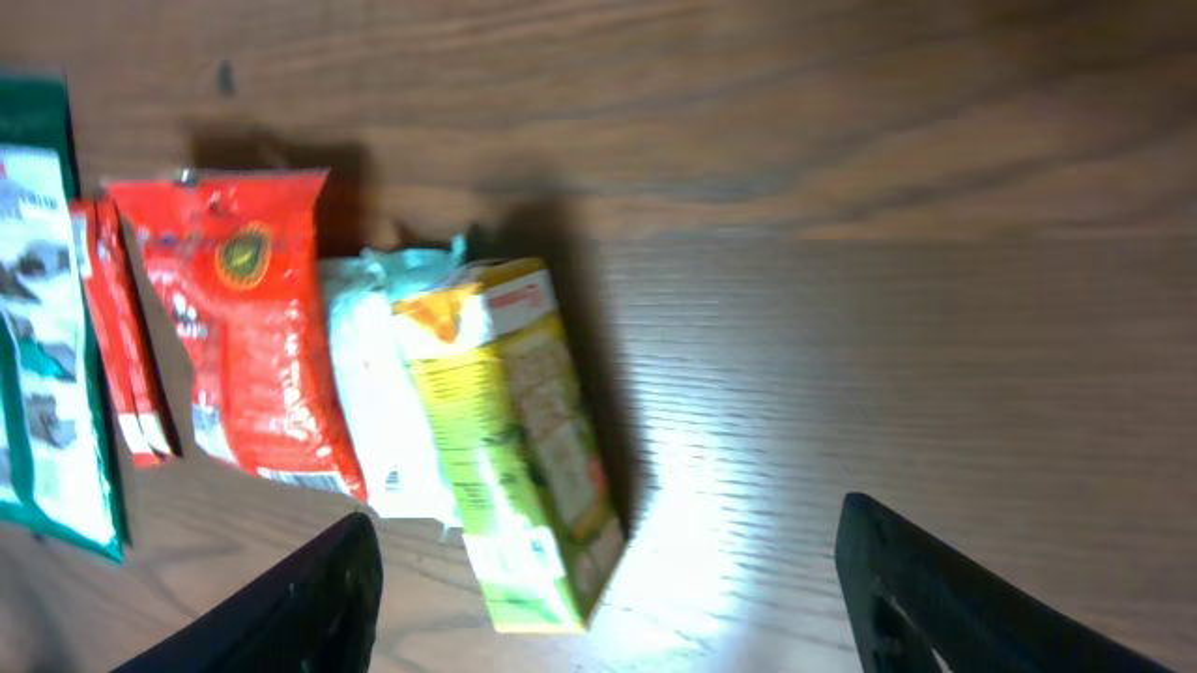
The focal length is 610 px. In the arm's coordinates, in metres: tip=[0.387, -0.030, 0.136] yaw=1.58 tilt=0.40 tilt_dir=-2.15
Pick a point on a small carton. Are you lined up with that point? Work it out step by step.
Small carton: pixel (479, 333)
Spot straight below the gripper: (726, 349)
Error right in the image: about -0.074 m
Error up in the image: about 0.012 m
Image right, in the arm's axes = (cos(yaw), sin(yaw)) = (cos(1.58), sin(1.58)) = (-0.009, 1.000)
Image up, in the arm's axes = (-sin(yaw), cos(yaw)) = (-1.000, -0.009)
Move = error right * image right + error up * image up = -0.074 * (-0.009, 1.000) + 0.012 * (-1.000, -0.009) = (-0.011, -0.074) m
New position = tip + move = (0.387, -0.030) + (-0.011, -0.074) = (0.376, -0.104) m
Distance to move = sqrt((-0.011)^2 + (-0.074)^2) = 0.075 m
Lined up (within 0.02 m)? 0.075 >= 0.02, so no
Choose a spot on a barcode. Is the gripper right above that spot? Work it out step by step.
Barcode: pixel (313, 479)
Spot straight below the gripper: (726, 349)
Error right in the image: about -0.187 m
Error up in the image: about -0.074 m
Image right, in the arm's axes = (cos(yaw), sin(yaw)) = (cos(1.58), sin(1.58)) = (-0.009, 1.000)
Image up, in the arm's axes = (-sin(yaw), cos(yaw)) = (-1.000, -0.009)
Move = error right * image right + error up * image up = -0.187 * (-0.009, 1.000) + (-0.074) * (-1.000, -0.009) = (0.076, -0.186) m
New position = tip + move = (0.387, -0.030) + (0.076, -0.186) = (0.463, -0.216) m
Distance to move = sqrt(0.076^2 + (-0.186)^2) = 0.201 m
Lined up (within 0.02 m)? 0.201 >= 0.02, so no
